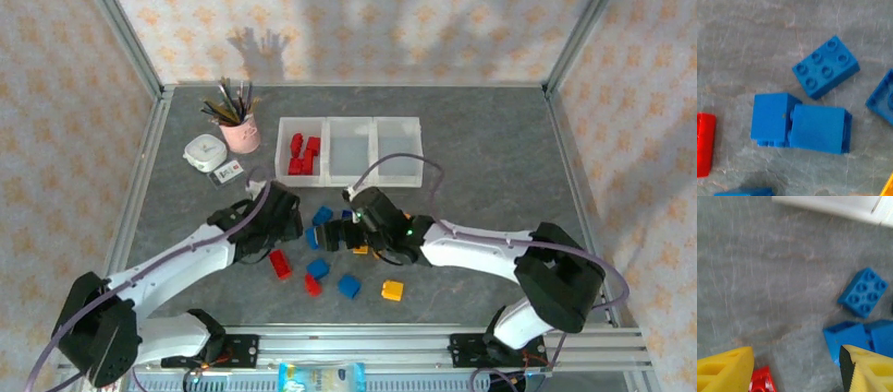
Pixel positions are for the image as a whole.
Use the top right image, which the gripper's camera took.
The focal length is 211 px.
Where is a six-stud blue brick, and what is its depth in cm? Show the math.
Pixel: (826, 66)
Endpoints: (802, 85), (849, 51)
Apparent span = √((849 − 802)² + (85 − 51)²) = 58 px
True span ≈ 4.7 cm
Depth = focal length × true span ÷ apparent span = 211 × 4.7 ÷ 58 = 17.1 cm
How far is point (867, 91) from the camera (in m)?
0.173
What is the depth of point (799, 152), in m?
0.184
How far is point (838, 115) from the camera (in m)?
0.146
